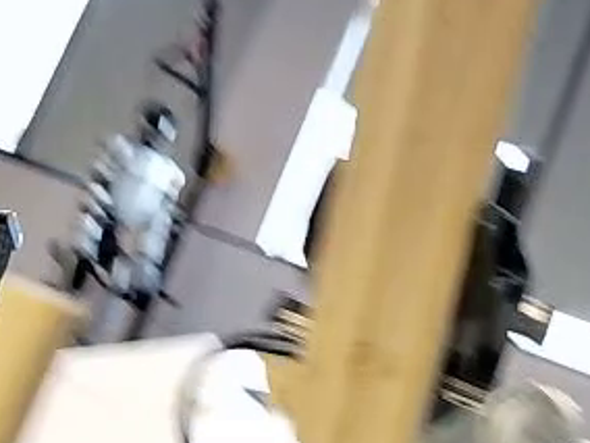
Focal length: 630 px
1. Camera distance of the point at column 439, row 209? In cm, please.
17.3 cm.
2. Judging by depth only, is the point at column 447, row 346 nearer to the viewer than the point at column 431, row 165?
No.
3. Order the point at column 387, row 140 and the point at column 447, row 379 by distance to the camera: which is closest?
The point at column 387, row 140.
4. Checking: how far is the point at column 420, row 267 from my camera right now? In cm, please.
17.6 cm.
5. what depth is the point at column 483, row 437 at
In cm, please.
28.3 cm.
